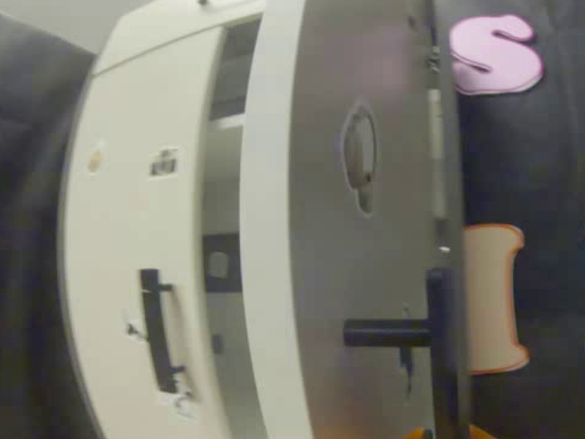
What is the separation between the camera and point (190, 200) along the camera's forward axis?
430 millimetres

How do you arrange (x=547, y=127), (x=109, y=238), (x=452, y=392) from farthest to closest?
(x=547, y=127) > (x=109, y=238) > (x=452, y=392)

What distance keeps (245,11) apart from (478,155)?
52.0cm

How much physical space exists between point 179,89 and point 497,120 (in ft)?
1.910

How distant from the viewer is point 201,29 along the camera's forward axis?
487 mm

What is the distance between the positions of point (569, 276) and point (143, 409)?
74.8 centimetres

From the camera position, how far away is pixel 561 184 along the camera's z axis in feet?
1.973

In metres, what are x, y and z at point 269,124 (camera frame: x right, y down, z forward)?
(-0.007, -0.028, 0.103)

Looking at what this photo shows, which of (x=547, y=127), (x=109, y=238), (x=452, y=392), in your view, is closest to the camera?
(x=452, y=392)

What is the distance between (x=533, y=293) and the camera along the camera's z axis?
60.8 cm

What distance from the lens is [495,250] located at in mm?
644

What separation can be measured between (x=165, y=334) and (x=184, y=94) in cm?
31.6

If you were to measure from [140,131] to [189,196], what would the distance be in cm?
13.7

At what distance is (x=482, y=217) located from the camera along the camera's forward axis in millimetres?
669

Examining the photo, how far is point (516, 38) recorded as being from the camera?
26.50 inches

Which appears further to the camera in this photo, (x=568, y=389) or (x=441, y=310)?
(x=568, y=389)

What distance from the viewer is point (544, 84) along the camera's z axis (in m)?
0.634

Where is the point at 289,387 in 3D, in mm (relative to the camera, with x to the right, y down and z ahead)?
(-3, 47, 92)

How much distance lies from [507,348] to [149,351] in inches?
24.43

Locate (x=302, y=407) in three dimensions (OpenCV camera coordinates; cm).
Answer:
(-0.1, 5.4, 9.1)

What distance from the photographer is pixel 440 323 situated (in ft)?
0.306

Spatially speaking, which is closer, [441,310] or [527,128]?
[441,310]
